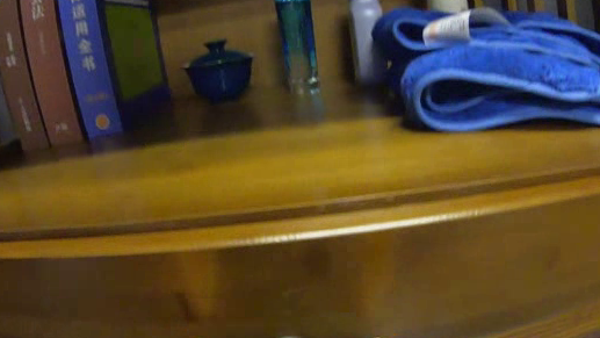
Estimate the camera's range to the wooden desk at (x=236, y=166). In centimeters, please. 18.2
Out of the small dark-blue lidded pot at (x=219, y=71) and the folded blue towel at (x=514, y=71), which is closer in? folded blue towel
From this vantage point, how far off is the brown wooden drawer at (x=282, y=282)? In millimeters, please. 128
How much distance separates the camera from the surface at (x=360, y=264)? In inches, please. 5.0
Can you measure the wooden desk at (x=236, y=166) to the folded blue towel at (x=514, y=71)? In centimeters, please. 15.9
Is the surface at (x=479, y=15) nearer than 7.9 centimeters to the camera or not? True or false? False
